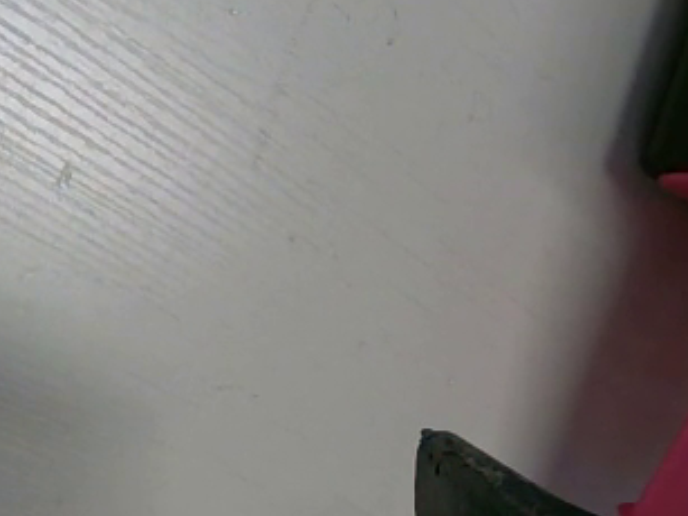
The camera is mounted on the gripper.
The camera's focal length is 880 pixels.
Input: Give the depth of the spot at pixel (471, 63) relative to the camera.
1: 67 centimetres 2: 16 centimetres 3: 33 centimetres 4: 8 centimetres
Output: 3
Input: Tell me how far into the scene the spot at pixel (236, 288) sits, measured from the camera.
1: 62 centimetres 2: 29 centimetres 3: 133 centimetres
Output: 2
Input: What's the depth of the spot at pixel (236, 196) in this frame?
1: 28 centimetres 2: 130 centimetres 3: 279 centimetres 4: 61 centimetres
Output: 1
